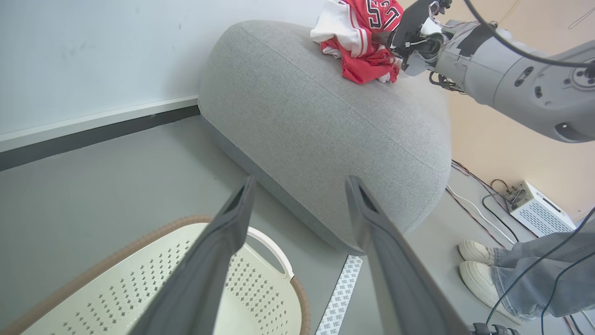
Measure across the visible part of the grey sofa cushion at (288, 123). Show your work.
True size ~ 55.2 cm
Endpoints: (200, 87), (443, 187)
Size in pixels = sqrt((443 - 200)**2 + (187 - 87)**2) = 263 px
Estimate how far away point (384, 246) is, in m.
0.08
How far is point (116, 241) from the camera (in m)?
0.38
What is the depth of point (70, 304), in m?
0.21
